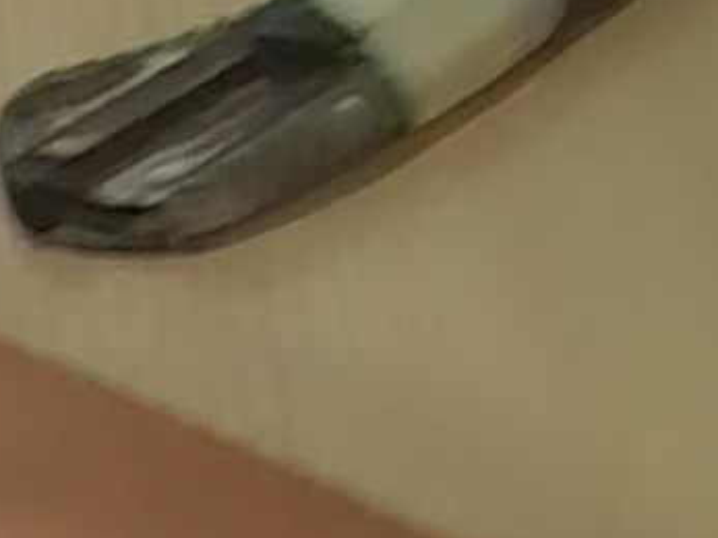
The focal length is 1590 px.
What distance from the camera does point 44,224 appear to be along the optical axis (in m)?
0.23

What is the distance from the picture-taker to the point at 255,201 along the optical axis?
0.23 meters

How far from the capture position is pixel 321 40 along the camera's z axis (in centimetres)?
23.3

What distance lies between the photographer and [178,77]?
23.6 cm

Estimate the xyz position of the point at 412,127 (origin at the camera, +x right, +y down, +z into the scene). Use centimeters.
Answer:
(0.8, -2.1, 23.8)

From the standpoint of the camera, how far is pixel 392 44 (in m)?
0.23

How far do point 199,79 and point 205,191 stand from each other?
0.069 ft

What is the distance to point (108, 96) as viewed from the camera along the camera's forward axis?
23.4cm

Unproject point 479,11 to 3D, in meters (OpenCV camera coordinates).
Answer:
(0.018, -0.039, 0.239)

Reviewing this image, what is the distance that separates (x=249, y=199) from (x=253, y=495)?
0.08 m

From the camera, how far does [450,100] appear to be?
24.1 cm

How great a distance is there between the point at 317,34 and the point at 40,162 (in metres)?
0.04

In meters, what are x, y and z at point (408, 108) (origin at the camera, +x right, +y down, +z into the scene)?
(0.007, -0.024, 0.234)

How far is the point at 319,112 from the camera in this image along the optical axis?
0.23 m

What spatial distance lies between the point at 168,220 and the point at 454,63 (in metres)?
0.05

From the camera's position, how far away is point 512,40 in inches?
9.64
